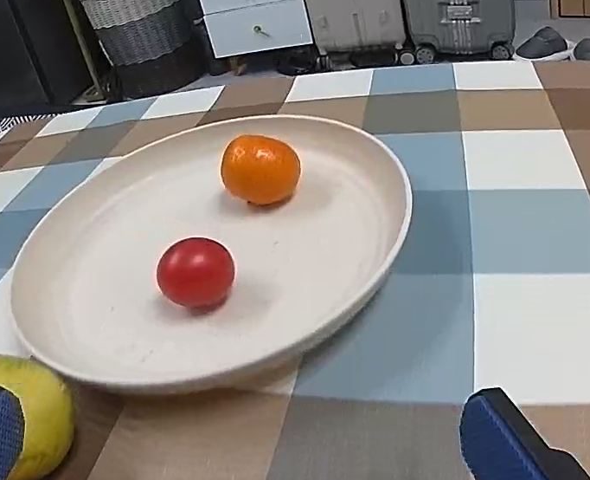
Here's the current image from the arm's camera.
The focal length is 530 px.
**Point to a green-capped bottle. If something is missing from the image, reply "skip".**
skip

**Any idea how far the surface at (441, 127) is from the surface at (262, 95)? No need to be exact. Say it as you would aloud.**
Eighteen centimetres

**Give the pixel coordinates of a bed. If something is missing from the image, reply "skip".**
skip

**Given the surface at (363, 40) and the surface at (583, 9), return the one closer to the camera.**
The surface at (363, 40)

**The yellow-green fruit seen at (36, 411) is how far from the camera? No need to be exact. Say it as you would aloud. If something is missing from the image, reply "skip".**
Seventeen centimetres

